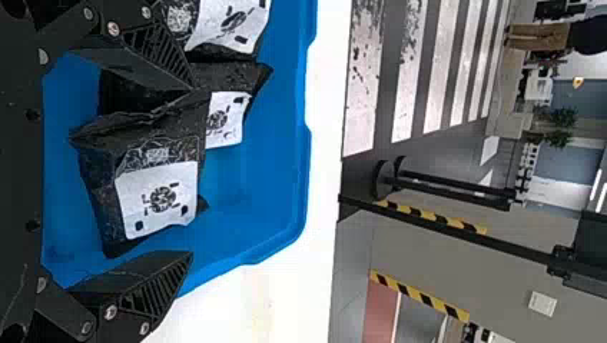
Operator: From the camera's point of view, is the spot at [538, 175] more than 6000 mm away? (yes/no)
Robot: yes
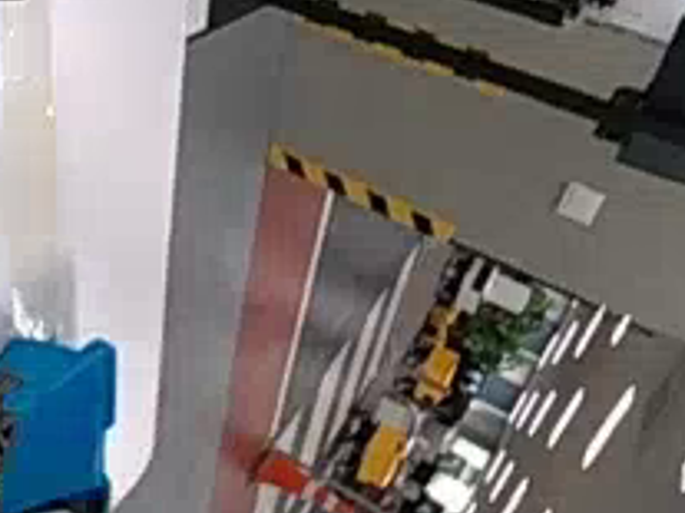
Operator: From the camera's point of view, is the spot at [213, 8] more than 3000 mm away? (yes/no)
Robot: no
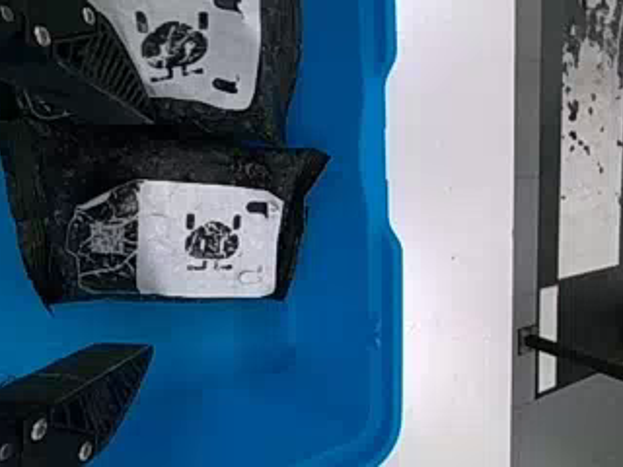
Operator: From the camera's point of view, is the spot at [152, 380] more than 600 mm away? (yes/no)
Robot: no
